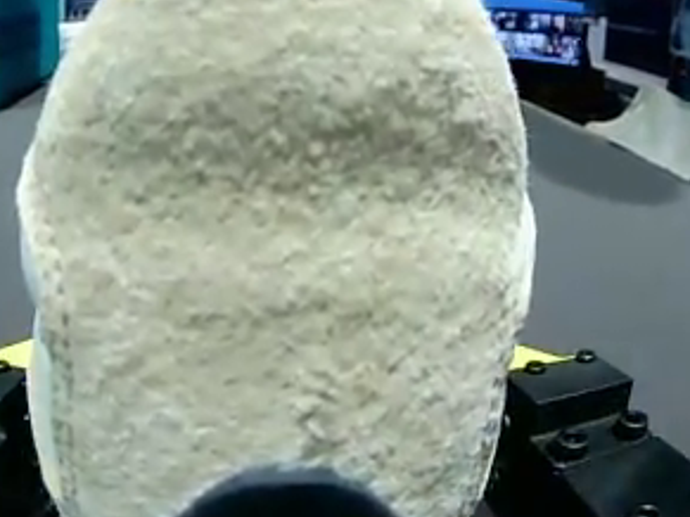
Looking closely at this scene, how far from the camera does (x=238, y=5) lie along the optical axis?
0.144 feet

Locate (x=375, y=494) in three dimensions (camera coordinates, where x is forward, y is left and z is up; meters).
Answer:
(0.053, -0.004, -0.027)

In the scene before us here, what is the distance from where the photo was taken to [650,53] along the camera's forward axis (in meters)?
3.460

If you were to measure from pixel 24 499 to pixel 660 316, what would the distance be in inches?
8.97

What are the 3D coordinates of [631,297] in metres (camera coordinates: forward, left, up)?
(0.204, -0.131, -0.024)

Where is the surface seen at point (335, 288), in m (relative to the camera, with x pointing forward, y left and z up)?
(0.051, 0.001, -0.003)

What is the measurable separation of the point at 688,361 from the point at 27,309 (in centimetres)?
25.8

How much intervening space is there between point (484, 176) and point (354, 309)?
0.068 ft

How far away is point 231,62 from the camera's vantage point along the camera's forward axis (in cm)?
4.5

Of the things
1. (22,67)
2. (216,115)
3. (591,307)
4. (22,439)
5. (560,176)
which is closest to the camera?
(216,115)

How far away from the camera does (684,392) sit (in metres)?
0.149

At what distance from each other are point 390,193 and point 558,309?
0.564ft

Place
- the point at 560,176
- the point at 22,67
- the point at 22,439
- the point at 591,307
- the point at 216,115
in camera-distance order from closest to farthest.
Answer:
the point at 216,115
the point at 22,439
the point at 591,307
the point at 560,176
the point at 22,67

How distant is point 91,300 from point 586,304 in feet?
0.662

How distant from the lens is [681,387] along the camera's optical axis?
0.498ft

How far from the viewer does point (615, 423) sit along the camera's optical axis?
0.073 metres

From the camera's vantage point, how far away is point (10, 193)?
24.9 cm

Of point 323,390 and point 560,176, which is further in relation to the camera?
point 560,176

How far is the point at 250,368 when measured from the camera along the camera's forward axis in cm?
5.0

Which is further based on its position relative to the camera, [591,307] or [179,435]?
[591,307]

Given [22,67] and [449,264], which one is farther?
[22,67]

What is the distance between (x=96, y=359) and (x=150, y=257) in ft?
0.043

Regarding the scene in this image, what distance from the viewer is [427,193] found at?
53 mm
